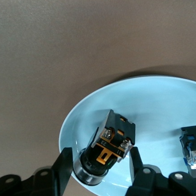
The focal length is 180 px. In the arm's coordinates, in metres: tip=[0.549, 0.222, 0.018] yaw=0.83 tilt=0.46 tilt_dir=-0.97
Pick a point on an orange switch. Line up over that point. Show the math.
Orange switch: at (106, 150)
Where the gripper would land: (101, 155)
Offset right in the image ≈ 0.007 m
Offset up in the image ≈ 0.019 m
Image right, in the arm's axes = (cos(yaw), sin(yaw)) = (cos(0.83), sin(0.83)) = (0.675, 0.738)
Image up, in the arm's axes = (-sin(yaw), cos(yaw)) = (-0.738, 0.675)
Move = offset right × image right + offset up × image up = 0.007 × (0.675, 0.738) + 0.019 × (-0.738, 0.675) = (-0.009, 0.018) m
New position = tip + move = (0.549, 0.222) + (-0.009, 0.018) = (0.540, 0.240) m
Distance to move = √((-0.009)² + 0.018²) = 0.02012 m
Lined up already (within 0.02 m)? 0.02012 ≥ 0.02, so no
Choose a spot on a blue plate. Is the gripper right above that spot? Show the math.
Blue plate: at (156, 101)
Where the gripper would land: (101, 155)
Offset right in the image ≈ 0.049 m
Offset up in the image ≈ 0.045 m
Image right, in the arm's axes = (cos(yaw), sin(yaw)) = (cos(0.83), sin(0.83)) = (0.675, 0.738)
Image up, in the arm's axes = (-sin(yaw), cos(yaw)) = (-0.738, 0.675)
Move = offset right × image right + offset up × image up = 0.049 × (0.675, 0.738) + 0.045 × (-0.738, 0.675) = (0.000, 0.067) m
New position = tip + move = (0.549, 0.222) + (0.000, 0.067) = (0.549, 0.289) m
Distance to move = √(0.000² + 0.067²) = 0.067 m
Lined up (within 0.02 m)? 0.067 ≥ 0.02, so no
